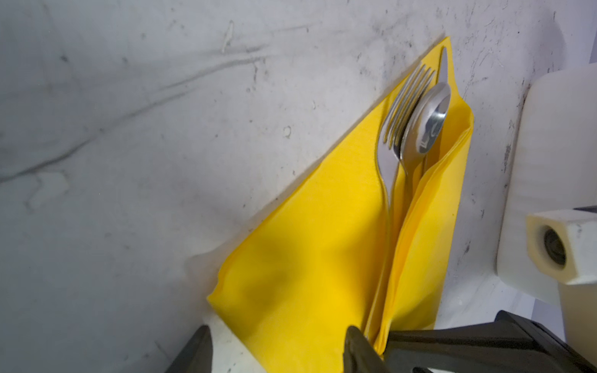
<question>I'd like to know which is nearer the camera: the knife near (x=443, y=61) or the fork near (x=396, y=120). Answer in JSON.</question>
<answer>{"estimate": "fork"}</answer>
<question>The spoon near (x=427, y=124) and pixel (x=495, y=47): which one is nearer to the camera? Answer in JSON.</question>
<answer>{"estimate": "spoon near (x=427, y=124)"}</answer>
<question>Pixel (x=532, y=241) and pixel (x=260, y=216): which is further from the camera? Answer in JSON.</question>
<answer>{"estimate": "pixel (x=532, y=241)"}</answer>
<question>Checking: how far is pixel (x=410, y=33) from my camera right now? In cm, please. Roughly is fine. Answer in JSON.</question>
<answer>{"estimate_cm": 15}</answer>
